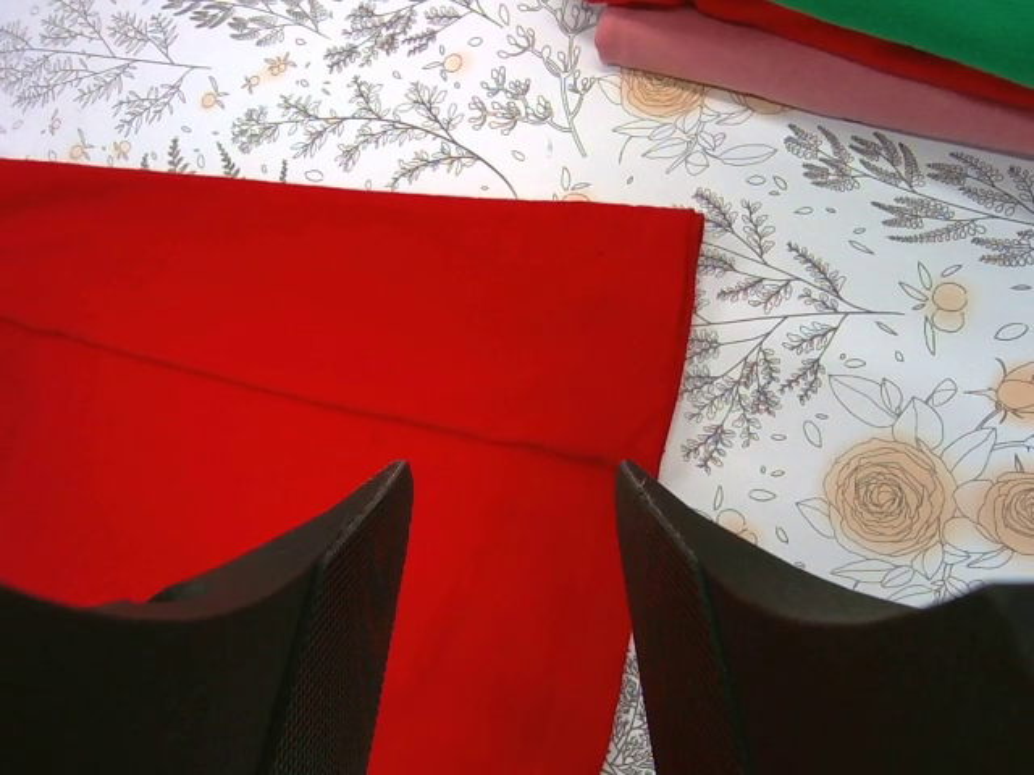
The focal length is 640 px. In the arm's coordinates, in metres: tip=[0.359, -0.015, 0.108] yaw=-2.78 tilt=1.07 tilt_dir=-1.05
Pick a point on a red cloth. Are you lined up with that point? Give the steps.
Red cloth: pixel (228, 347)
Where the gripper would land if it went straight down: (583, 489)
Error right in the picture ≈ -0.164 m
Error up in the picture ≈ 0.065 m
Picture right, in the arm's axes = (cos(yaw), sin(yaw)) = (cos(-2.78), sin(-2.78)) = (-0.935, -0.354)
Picture up, in the arm's axes = (-sin(yaw), cos(yaw)) = (0.354, -0.935)
Move = error right × picture right + error up × picture up = -0.164 × (-0.935, -0.354) + 0.065 × (0.354, -0.935) = (0.176, -0.003) m
Goal = tip + move = (0.359, -0.015) + (0.176, -0.003) = (0.535, -0.018) m
Distance to move = √(0.176² + (-0.003)²) = 0.176 m
Lined up (within 0.02 m)? 0.176 ≥ 0.02, so no
